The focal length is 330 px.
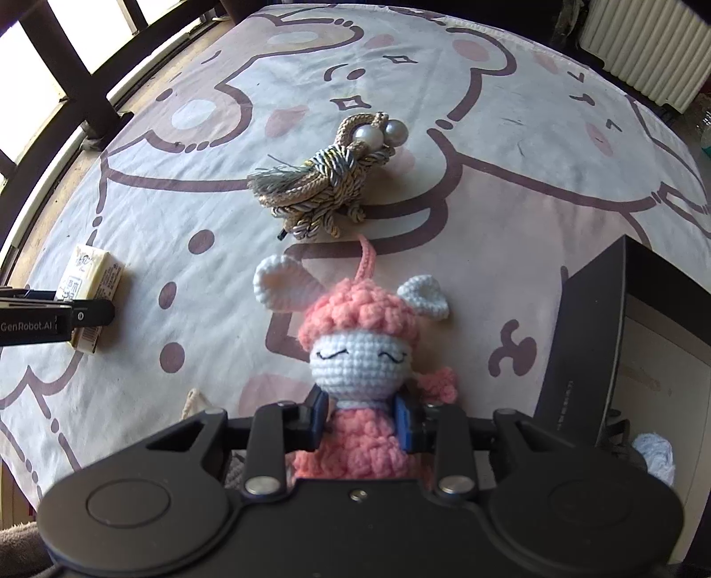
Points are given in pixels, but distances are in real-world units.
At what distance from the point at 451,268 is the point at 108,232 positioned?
0.926 feet

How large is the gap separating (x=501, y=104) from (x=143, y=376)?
1.206 feet

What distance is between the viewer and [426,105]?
243 mm

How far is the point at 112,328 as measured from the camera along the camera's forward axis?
193 millimetres

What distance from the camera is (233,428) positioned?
0.09 m

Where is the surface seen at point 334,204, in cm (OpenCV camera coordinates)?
(-1.6, -6.1, 18.6)

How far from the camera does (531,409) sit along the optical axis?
6.59 inches

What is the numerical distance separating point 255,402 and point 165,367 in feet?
0.22

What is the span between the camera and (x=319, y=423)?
0.335ft

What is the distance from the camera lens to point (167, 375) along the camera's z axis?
0.18m

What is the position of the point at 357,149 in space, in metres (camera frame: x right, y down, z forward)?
(-0.003, -0.092, 0.176)

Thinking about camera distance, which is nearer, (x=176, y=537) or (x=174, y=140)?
(x=176, y=537)

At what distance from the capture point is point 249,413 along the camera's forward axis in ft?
0.56

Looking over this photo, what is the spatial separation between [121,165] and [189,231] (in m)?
0.16

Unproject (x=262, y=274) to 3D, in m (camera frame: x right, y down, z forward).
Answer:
(-0.040, -0.013, 0.126)

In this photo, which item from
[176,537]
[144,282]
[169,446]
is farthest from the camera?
[144,282]

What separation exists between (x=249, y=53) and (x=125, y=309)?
327mm

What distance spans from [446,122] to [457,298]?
0.15m

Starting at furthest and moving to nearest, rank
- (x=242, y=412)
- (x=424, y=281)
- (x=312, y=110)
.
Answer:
(x=312, y=110) → (x=242, y=412) → (x=424, y=281)

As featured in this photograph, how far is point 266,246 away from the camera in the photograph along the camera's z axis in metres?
0.20

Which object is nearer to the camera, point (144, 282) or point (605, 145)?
point (144, 282)

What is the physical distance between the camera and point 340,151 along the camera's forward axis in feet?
0.57

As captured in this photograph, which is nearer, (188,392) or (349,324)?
(349,324)
